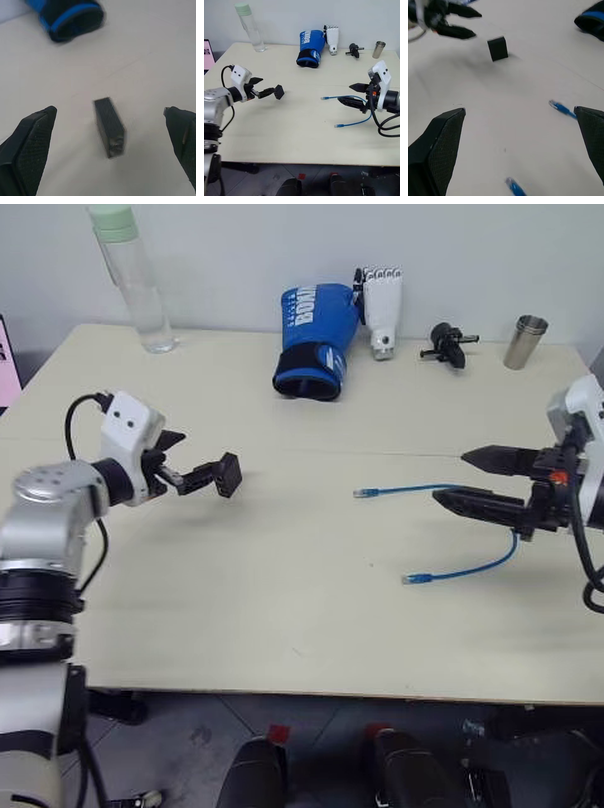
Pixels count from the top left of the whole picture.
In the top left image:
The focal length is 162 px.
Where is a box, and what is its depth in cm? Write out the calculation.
Position in the image: (109, 126)
Edge pixels: (101, 98), (120, 155)
Size in pixels = √((120 − 101)² + (155 − 98)²) = 60 px
Physical size ≈ 6.2 cm
Depth = focal length × physical size / size in pixels = 162 × 6.2 / 60 = 16.7 cm
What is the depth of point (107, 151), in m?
0.166
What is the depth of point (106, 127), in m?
0.155
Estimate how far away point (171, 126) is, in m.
0.091
